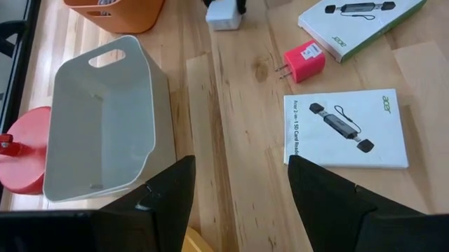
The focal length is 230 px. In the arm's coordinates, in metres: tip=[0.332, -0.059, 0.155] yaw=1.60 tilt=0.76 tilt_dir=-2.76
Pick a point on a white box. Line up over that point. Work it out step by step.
White box: at (318, 140)
Going straight down, the gripper lands at: (281, 193)
Offset right in the image: about 0.048 m
Offset up in the image: about 0.055 m
Image right, in the arm's axes = (cos(yaw), sin(yaw)) = (cos(1.60), sin(1.60)) = (-0.029, 1.000)
Image up, in the arm's axes = (-sin(yaw), cos(yaw)) = (-1.000, -0.029)
Move = offset right * image right + offset up * image up = 0.048 * (-0.029, 1.000) + 0.055 * (-1.000, -0.029) = (-0.056, 0.046) m
Goal = tip + move = (0.332, -0.059) + (-0.056, 0.046) = (0.276, -0.013) m
Distance to move = sqrt((-0.056)^2 + 0.046^2) = 0.072 m
Already lined up (within 0.02 m)? 0.072 >= 0.02, so no
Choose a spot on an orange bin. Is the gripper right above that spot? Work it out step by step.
Orange bin: at (130, 17)
Going straight down, the gripper lands at: (281, 193)
Offset right in the image: about -0.213 m
Offset up in the image: about 0.277 m
Image right, in the arm's axes = (cos(yaw), sin(yaw)) = (cos(1.60), sin(1.60)) = (-0.029, 1.000)
Image up, in the arm's axes = (-sin(yaw), cos(yaw)) = (-1.000, -0.029)
Move = offset right * image right + offset up * image up = -0.213 * (-0.029, 1.000) + 0.277 * (-1.000, -0.029) = (-0.271, -0.221) m
Goal = tip + move = (0.332, -0.059) + (-0.271, -0.221) = (0.061, -0.280) m
Distance to move = sqrt((-0.271)^2 + (-0.221)^2) = 0.350 m
Lined up (within 0.02 m)? 0.350 >= 0.02, so no
